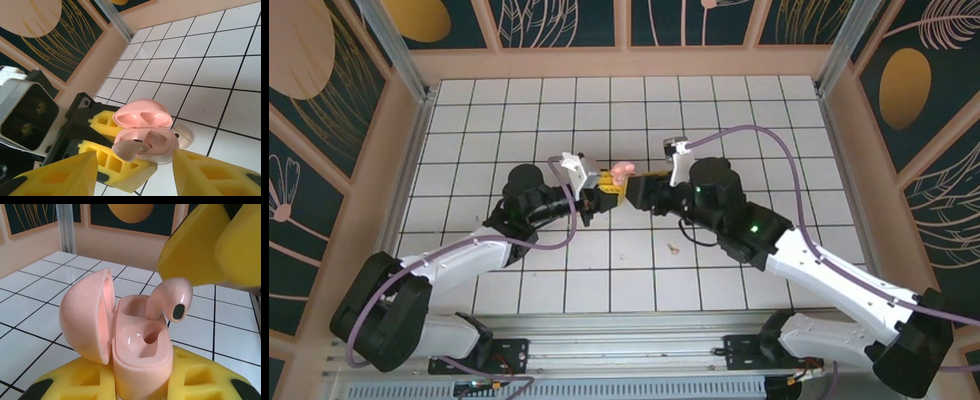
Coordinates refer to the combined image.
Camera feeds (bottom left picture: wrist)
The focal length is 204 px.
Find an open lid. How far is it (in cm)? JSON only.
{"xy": [87, 313], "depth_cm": 6.1}
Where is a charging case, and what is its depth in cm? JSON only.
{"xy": [138, 363], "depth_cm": 6.1}
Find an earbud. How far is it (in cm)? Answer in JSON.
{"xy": [169, 300], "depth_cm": 7.3}
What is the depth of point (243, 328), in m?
0.468
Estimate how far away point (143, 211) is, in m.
0.687
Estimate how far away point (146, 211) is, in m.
0.684
